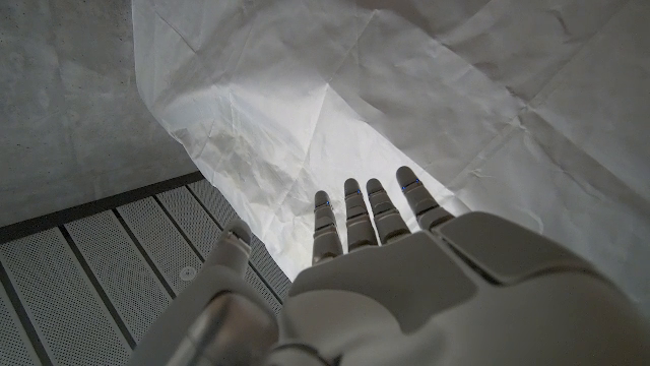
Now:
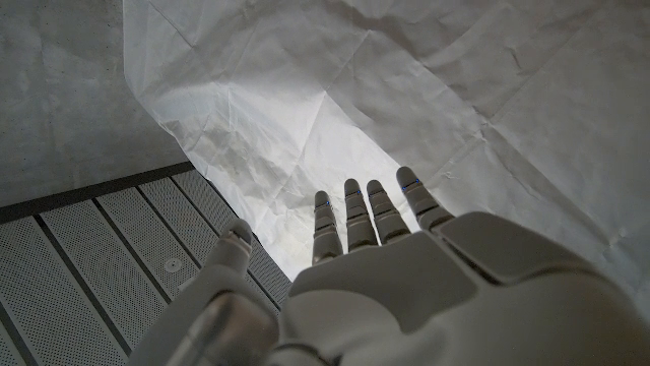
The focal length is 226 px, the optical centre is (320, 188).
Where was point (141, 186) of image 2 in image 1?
[158, 195]
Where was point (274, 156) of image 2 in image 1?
[279, 159]
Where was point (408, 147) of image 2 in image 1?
[426, 142]
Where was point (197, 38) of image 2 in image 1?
[200, 42]
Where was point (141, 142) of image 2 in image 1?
[157, 152]
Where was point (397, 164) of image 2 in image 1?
[412, 162]
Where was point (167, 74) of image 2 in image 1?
[173, 82]
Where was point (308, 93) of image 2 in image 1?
[309, 87]
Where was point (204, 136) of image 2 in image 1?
[210, 142]
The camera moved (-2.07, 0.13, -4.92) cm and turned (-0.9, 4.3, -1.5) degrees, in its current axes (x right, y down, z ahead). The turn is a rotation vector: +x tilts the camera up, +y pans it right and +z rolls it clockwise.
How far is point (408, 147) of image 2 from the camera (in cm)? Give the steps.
In image 1: (426, 142)
Lens distortion: small
Without the rotation = (426, 142) rotated by (0.9, -4.3, 1.5) degrees = (407, 142)
Shift in y = 142 − 147 = -5 px, too small to triangulate
Depth by eye ≈ 37.7 cm
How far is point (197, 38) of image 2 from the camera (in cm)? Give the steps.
In image 1: (200, 42)
Lens distortion: small, but non-square pixels can throw off triangulation
Depth by eye ≈ 65.5 cm
